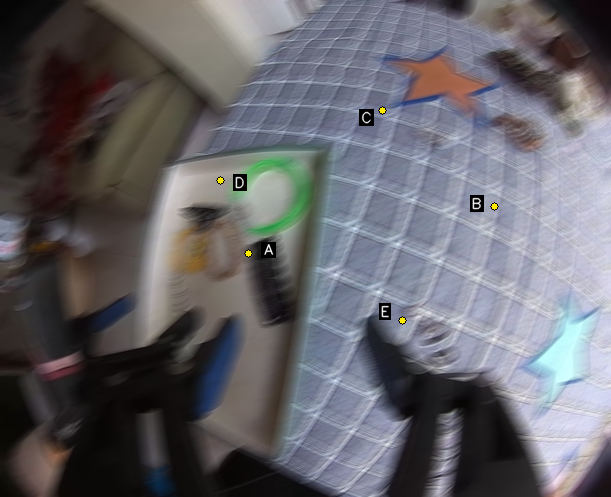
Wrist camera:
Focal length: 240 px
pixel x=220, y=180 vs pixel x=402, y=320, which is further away Pixel x=220, y=180.
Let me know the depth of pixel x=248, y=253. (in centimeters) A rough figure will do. About 23 centimetres.
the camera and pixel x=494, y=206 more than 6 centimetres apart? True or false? True.
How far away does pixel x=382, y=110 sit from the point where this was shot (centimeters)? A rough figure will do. About 21 centimetres.
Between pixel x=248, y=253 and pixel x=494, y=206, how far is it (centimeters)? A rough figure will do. About 25 centimetres.
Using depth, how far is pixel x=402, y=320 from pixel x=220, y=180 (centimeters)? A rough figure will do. About 24 centimetres.
